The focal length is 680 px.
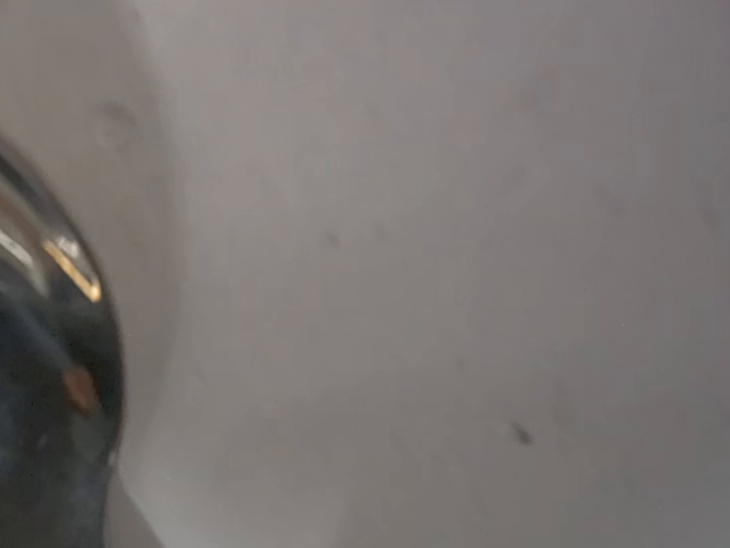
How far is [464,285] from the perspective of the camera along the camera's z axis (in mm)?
80

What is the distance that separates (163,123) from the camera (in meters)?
0.065

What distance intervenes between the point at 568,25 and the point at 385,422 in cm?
4.1

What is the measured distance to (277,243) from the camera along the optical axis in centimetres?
7.2

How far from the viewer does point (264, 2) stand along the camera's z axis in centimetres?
6.4

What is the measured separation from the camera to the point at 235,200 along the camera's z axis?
0.228ft

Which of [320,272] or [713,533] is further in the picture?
[713,533]

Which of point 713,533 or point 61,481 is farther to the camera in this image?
point 713,533

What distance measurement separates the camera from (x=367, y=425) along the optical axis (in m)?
0.083

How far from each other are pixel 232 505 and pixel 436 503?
25 mm

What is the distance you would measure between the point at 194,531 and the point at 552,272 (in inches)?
1.91

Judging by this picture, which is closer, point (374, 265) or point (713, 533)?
point (374, 265)

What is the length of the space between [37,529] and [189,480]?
19 mm

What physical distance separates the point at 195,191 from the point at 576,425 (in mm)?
51

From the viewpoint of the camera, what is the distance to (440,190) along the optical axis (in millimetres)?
76

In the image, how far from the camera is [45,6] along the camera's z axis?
0.058m

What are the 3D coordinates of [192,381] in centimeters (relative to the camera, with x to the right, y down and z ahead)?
(-1.9, 1.1, 7.5)

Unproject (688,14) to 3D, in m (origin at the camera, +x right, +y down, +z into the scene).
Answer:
(0.027, -0.022, 0.077)

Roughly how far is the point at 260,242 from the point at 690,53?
0.138 ft

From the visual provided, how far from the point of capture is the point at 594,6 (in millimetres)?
74

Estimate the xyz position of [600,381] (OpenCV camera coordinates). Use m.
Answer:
(0.024, 0.012, 0.089)
